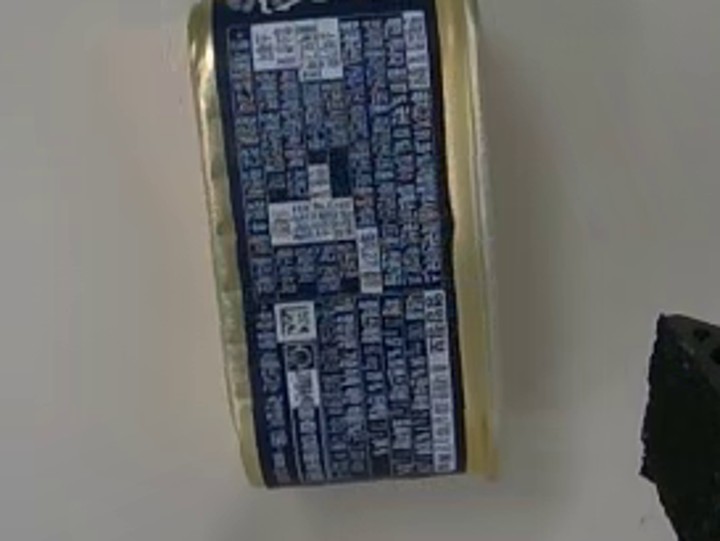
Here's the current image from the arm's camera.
- camera to point column 172, row 204 distance pls
A rough figure will do. Write numbers in words.
- twenty-four centimetres
- camera to point column 383, row 252 distance pls
A rough figure will do. Write numbers in words.
- nineteen centimetres
- camera to point column 462, row 125 distance pls
A rough figure will do. Write numbers in words.
- nineteen centimetres
- camera to point column 718, row 162 distance pls
A rough figure will do. Write numbers in words.
- twenty-five centimetres
